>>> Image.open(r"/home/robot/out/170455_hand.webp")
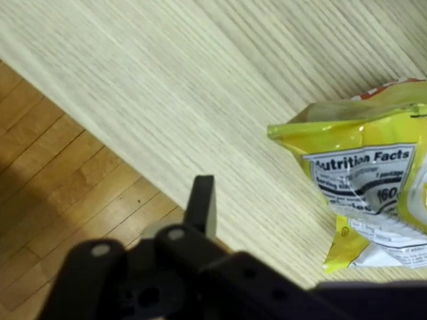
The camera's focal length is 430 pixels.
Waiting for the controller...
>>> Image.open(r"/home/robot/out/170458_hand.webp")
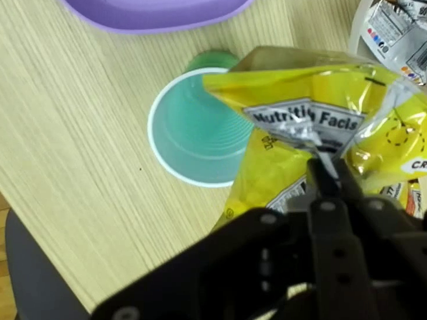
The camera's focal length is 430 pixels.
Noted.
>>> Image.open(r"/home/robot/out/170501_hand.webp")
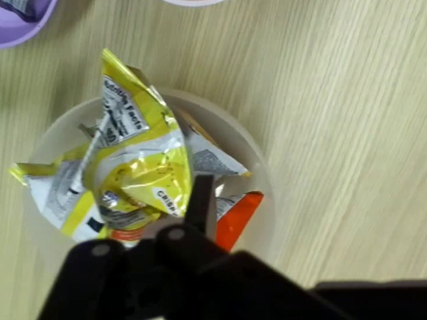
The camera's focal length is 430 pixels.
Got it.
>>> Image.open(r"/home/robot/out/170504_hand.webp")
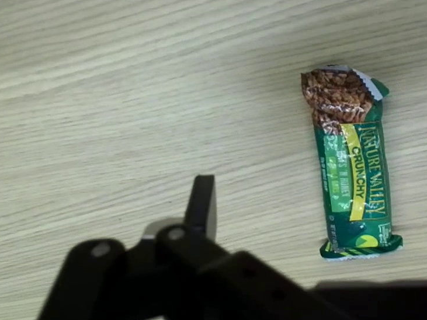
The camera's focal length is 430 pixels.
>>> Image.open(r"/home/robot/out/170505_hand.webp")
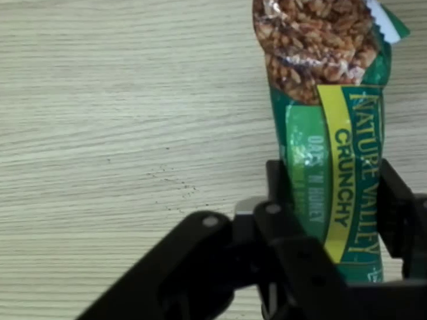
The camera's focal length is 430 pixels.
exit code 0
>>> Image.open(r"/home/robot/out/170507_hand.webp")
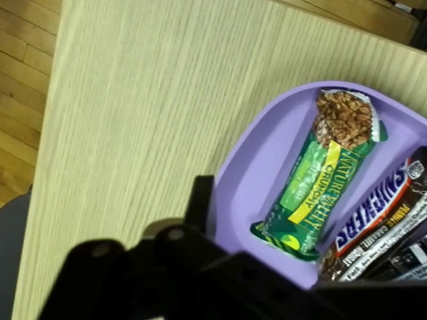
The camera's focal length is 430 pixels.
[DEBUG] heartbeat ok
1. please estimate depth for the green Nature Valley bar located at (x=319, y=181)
~28 cm
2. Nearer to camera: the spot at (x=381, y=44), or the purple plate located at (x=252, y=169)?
The spot at (x=381, y=44)
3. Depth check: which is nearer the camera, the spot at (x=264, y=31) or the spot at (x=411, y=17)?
The spot at (x=264, y=31)
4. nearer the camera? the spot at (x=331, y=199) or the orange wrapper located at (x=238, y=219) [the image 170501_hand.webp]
The orange wrapper located at (x=238, y=219)
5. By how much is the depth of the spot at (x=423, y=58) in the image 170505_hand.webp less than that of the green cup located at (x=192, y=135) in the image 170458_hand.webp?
12 cm
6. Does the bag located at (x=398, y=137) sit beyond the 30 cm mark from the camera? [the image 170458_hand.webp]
No
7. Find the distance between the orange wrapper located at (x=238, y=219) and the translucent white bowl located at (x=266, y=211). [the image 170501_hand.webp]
~4 cm
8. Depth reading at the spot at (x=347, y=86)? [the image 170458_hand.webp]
~15 cm
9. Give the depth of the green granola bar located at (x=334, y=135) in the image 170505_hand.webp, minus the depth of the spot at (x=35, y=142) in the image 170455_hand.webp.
-93 cm
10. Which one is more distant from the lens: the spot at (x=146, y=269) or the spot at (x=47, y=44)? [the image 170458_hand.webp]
The spot at (x=146, y=269)
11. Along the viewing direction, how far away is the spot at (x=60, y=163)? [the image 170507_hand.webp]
~39 cm
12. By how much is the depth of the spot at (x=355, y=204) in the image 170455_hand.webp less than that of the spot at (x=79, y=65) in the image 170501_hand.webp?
23 cm
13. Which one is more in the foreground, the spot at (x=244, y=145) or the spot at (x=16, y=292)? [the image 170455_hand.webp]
The spot at (x=244, y=145)
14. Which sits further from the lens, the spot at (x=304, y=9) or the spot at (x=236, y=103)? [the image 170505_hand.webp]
The spot at (x=236, y=103)
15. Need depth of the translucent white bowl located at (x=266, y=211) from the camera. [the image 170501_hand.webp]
~38 cm
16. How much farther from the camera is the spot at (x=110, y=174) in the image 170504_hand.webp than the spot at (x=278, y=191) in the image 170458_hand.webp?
15 cm
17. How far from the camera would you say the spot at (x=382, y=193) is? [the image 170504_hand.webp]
~26 cm
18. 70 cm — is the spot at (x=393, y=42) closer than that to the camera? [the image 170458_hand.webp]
Yes
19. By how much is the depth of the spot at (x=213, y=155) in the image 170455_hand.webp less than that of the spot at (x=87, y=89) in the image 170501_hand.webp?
14 cm
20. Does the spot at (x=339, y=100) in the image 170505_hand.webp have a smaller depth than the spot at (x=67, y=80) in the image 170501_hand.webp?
Yes
